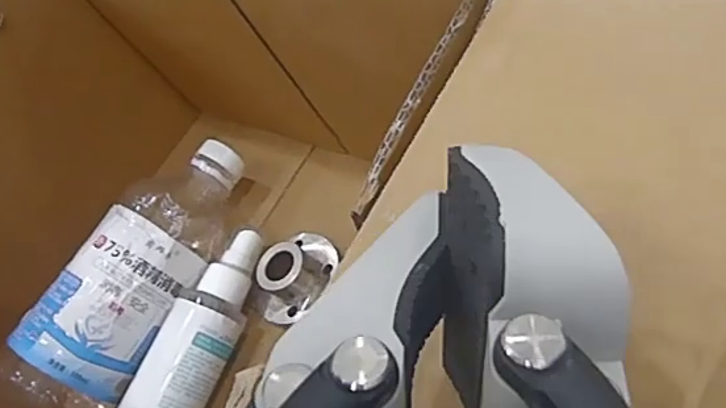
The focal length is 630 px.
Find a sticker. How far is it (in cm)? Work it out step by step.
Pixel: (90, 329)
Edge pixels: (57, 378), (157, 227)
Size in the image = √((157 − 57)² + (378 − 227)²) = 181 px
Real size ≈ 8.8 cm
Depth = focal length × real size / size in the image = 630 × 8.8 / 181 = 30.6 cm
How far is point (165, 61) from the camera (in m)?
0.408
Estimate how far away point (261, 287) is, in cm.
35.2
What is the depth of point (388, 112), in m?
0.321
